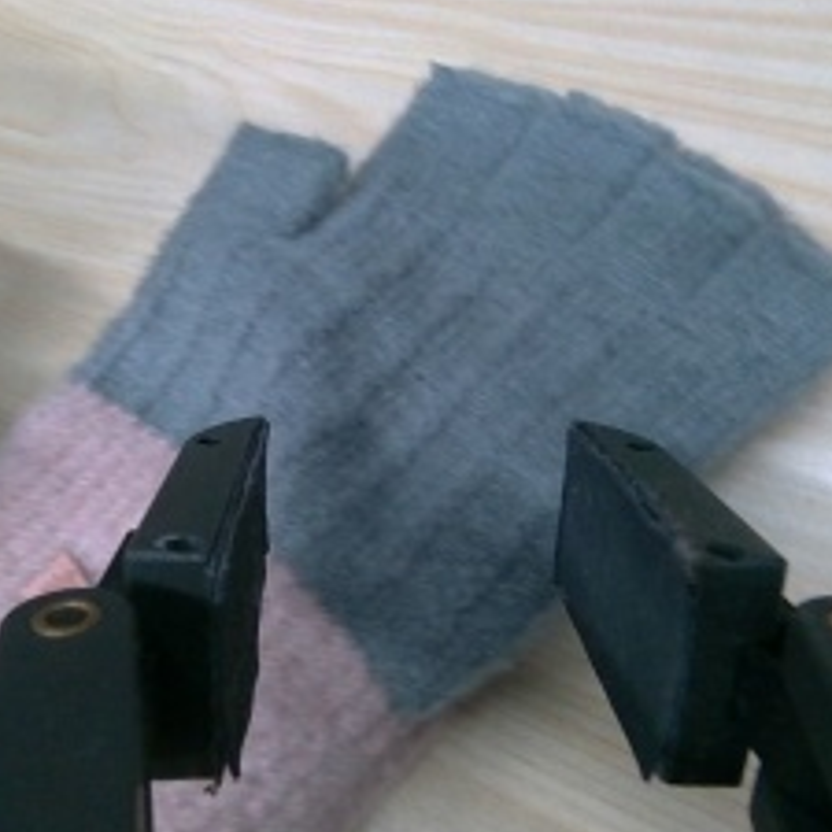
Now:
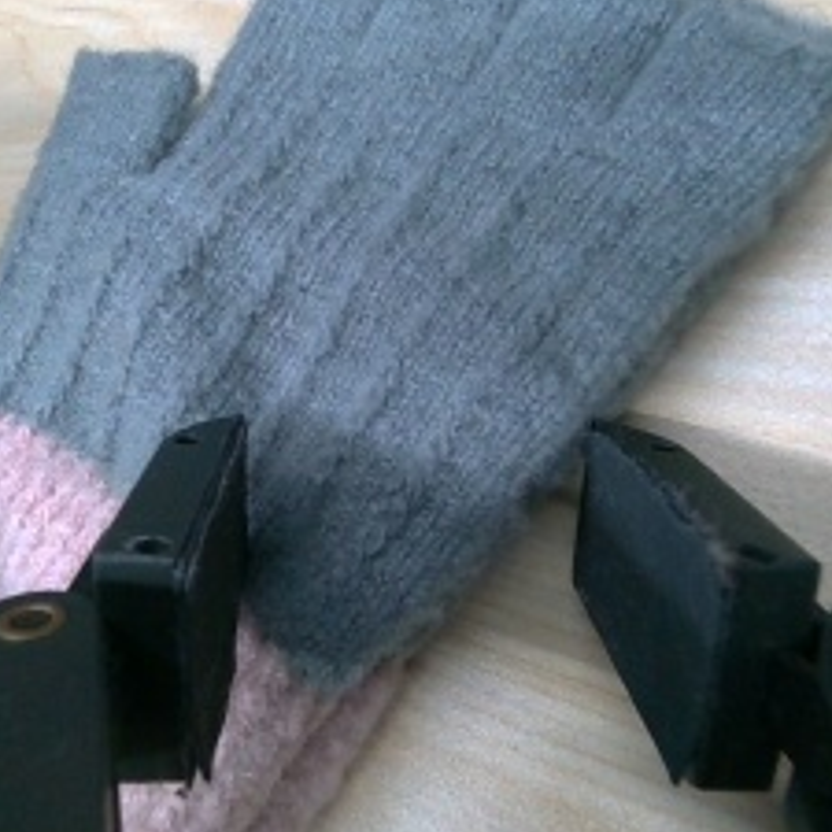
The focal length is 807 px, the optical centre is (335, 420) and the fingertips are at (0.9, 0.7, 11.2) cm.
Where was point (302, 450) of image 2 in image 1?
[402, 511]
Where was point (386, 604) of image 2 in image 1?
[470, 653]
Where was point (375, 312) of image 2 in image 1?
[480, 411]
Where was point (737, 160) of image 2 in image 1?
[786, 353]
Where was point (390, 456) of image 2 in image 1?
[481, 530]
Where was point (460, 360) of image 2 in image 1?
[548, 462]
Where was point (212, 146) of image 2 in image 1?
[355, 232]
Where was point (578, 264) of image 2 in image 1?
[653, 405]
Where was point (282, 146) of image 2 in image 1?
[418, 251]
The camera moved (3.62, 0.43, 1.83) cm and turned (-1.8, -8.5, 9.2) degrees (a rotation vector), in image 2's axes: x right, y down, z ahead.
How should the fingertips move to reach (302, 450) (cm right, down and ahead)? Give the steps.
Match in image 1: (402, 511)
Lens distortion: small
With the camera's turn undone = (402, 511) rotated by (1.8, 8.5, -9.2) degrees = (536, 466)
Parallax in x = 536 - 302 = 234 px
Pixels from centre = 536 - 335 = 201 px
Depth = (focal length * move right - pixels from centre * move ahead) / parallax = (807 * 3.62 - 201 * 1.83) / 234 = (2921.34 - 367.83) / 234 = 2553.51 / 234 = 10.9 cm
Right of the camera = (x - centre x) * depth / focal length = (302 - 335) * 10.9 / 807 = -0.4 cm
Down from the camera = (y - centre y) * depth / focal length = (450 - 420) * 10.9 / 807 = 0.4 cm
From the fingertips = (right, down, depth) - fingertips = (-0.4, 0.4, 10.9) - (0.9, 0.7, 11.2) = (-1.3, -0.3, -0.3) cm
If I closed now, would that point be between the fingertips? yes
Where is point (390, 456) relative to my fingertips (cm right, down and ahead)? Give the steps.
Match in image 1: (481, 530)
Lens distortion: small
With the camera's turn undone = (481, 530) rotated by (1.8, 8.5, -9.2) degrees = (622, 473)
Parallax in x = 622 - 390 = 232 px
Pixels from centre = 622 - 335 = 287 px
Depth = (focal length * move right - pixels from centre * move ahead) / parallax = (807 * 3.62 - 287 * 1.83) / 232 = (2921.34 - 525.21) / 232 = 2396.13 / 232 = 10.3 cm
Right of the camera = (x - centre x) * depth / focal length = (390 - 335) * 10.3 / 807 = 0.7 cm
Down from the camera = (y - centre y) * depth / focal length = (456 - 420) * 10.3 / 807 = 0.5 cm
From the fingertips = (right, down, depth) - fingertips = (0.7, 0.5, 10.3) - (0.9, 0.7, 11.2) = (-0.2, -0.2, -0.9) cm
If I closed now, would that point be between the fingertips? yes
